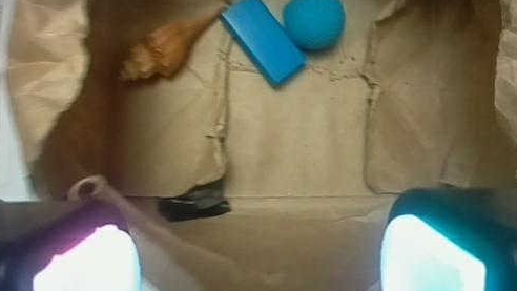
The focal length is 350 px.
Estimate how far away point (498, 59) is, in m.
0.15
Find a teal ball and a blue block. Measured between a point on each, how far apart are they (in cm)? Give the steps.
Teal ball: pixel (315, 14), depth ≈ 21.5 cm
Blue block: pixel (249, 21), depth ≈ 23.5 cm
Gap across the image ≈ 4.1 cm
Depth gap = 23.5 - 21.5 = 2.0 cm
Total distance = √(gap across the image² + depth gap²) = √(4.1² + 2.0²) = 4.6 cm
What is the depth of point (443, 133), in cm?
23.9
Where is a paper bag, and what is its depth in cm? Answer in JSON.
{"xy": [436, 92], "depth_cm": 24.2}
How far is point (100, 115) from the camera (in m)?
0.23
